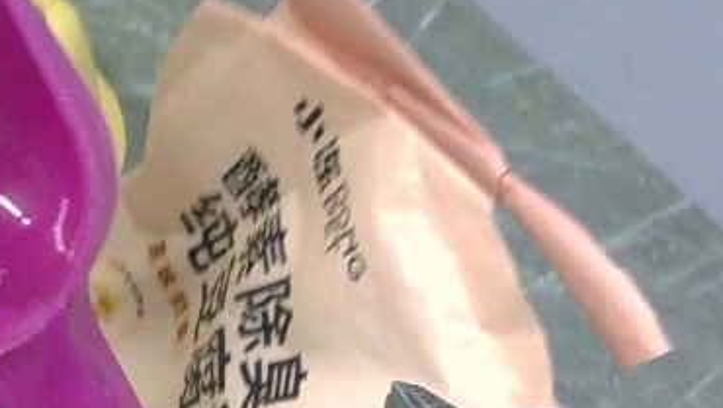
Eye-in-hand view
Operator: Looking at this photo, what's the depth of the spot at pixel (645, 168)? (in mm) A rough figure will do. Just the number.
Robot: 698
Operator: Does the spot at pixel (55, 79) or the spot at pixel (434, 153) sit farther from the camera?
Robot: spot at pixel (434, 153)
Operator: In three-dimensional space, how far apart are the spot at pixel (419, 246) and the spot at pixel (114, 284)? (in mm) A rough figure will do. Just the number.
Robot: 145
Operator: Looking at this photo, what's the depth of the spot at pixel (114, 284)? (in mm) A rough figure will do. Just the number.
Robot: 335
Operator: Find the difference in distance from the camera, the spot at pixel (190, 164) versus the spot at pixel (378, 176). (in mm) A rough figure will do. Just the number.
Robot: 59
Operator: Can you tell if the spot at pixel (419, 246) is more than 200 millimetres away from the camera?
Robot: Yes.
Operator: What is the direct line distance between the spot at pixel (645, 168) and the spot at pixel (55, 79)? (in mm) A rough figure will do. Just the number.
Robot: 609
Operator: So how far is the spot at pixel (378, 176) from the spot at pixel (190, 164)? (in mm) A rough figure will do. Just the number.
Robot: 91
